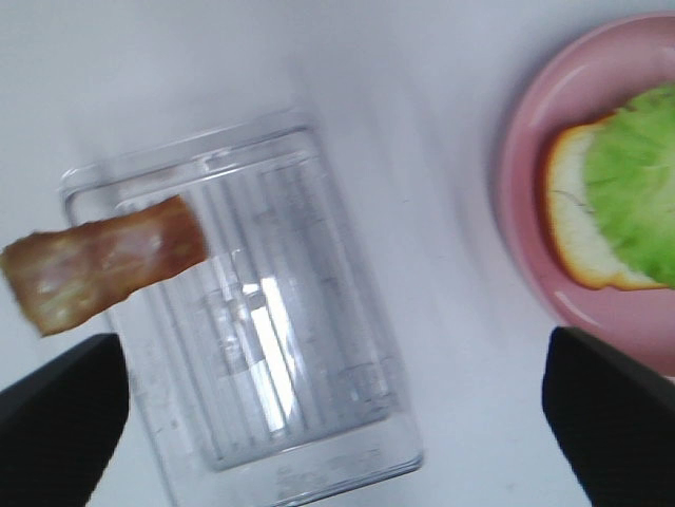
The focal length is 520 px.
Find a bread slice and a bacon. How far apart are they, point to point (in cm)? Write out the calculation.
Bread slice: pixel (584, 252), depth ≈ 29.7 cm
Bacon: pixel (66, 275), depth ≈ 23.8 cm
Difference in the image plane ≈ 26.3 cm
Depth difference = 29.7 - 23.8 = 5.9 cm
Distance = √(difference in the image plane² + depth difference²) = √(26.3² + 5.9²) = 27.0 cm
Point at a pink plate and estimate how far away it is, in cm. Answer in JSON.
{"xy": [624, 57], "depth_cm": 31.1}
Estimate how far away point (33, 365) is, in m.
0.307
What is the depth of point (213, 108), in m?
0.310
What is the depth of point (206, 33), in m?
0.309
